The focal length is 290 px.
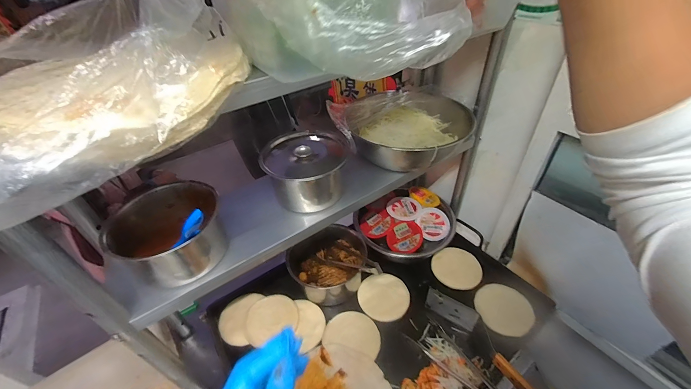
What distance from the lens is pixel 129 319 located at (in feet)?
1.304

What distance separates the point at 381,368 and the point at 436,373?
11.0 cm

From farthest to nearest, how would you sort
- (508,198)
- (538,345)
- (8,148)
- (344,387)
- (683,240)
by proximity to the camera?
(538,345) > (508,198) > (344,387) > (8,148) > (683,240)

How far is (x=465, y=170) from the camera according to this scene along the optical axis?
2.575 feet

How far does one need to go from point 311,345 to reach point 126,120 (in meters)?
0.564

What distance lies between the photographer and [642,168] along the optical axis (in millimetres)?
204

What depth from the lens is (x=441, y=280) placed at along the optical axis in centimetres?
75.8

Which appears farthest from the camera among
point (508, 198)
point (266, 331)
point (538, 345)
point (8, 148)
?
point (538, 345)

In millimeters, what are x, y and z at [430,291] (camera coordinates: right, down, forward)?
(199, 227, 691)

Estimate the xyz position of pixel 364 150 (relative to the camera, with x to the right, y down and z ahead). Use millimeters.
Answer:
(39, -90, 603)

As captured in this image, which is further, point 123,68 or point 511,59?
point 511,59

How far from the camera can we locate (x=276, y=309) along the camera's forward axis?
69.5 centimetres

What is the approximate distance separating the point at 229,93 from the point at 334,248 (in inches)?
21.90

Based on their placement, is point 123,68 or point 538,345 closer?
point 123,68

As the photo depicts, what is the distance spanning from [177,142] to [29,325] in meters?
0.859

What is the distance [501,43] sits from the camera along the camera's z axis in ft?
1.870

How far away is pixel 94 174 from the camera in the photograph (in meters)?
0.251

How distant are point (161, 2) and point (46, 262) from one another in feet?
0.913

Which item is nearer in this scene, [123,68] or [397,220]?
[123,68]

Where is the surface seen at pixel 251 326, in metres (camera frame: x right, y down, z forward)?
(-0.213, 0.299, 0.667)

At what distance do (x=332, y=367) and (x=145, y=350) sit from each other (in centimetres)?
34.7

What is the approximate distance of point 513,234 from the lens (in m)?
0.742

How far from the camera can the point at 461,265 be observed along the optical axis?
78.1 centimetres
